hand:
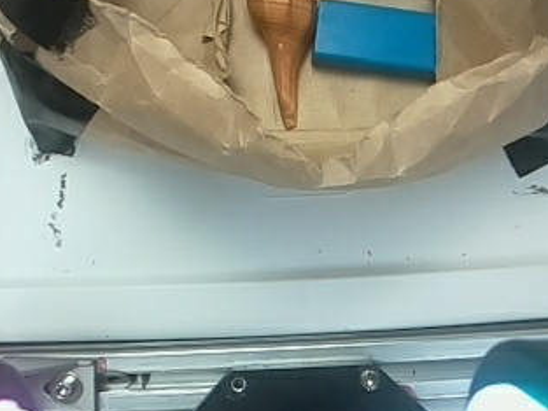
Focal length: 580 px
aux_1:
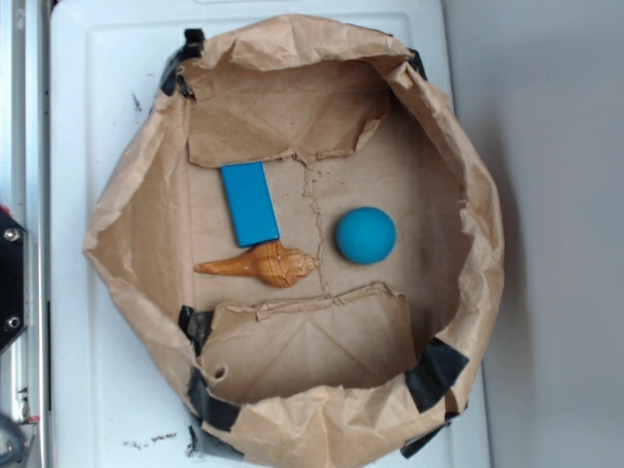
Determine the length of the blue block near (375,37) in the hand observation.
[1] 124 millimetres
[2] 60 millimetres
2
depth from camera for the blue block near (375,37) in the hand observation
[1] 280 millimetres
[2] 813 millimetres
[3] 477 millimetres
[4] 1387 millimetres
1
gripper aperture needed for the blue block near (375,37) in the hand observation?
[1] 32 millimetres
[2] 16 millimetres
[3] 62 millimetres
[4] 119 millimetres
1
